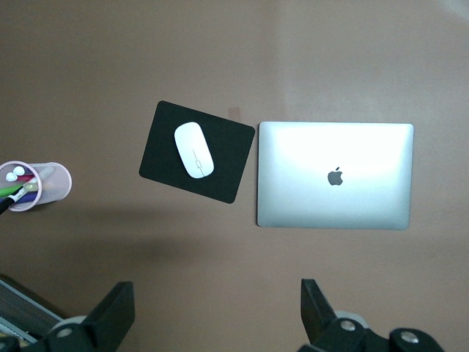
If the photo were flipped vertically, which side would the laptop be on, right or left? right
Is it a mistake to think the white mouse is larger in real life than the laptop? yes
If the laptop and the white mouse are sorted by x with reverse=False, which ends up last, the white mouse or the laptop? the laptop
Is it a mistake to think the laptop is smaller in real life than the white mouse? yes
